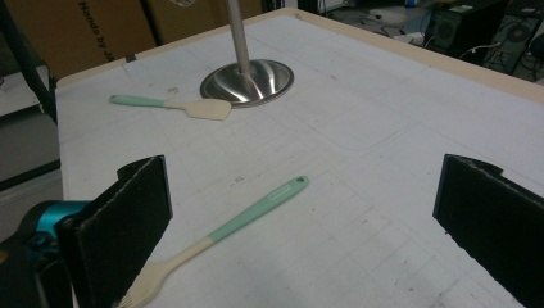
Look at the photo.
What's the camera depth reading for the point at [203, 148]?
Roughly 33.1 cm from the viewpoint.
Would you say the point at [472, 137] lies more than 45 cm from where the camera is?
Nope.
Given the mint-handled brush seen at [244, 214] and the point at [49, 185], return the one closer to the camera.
the mint-handled brush seen at [244, 214]
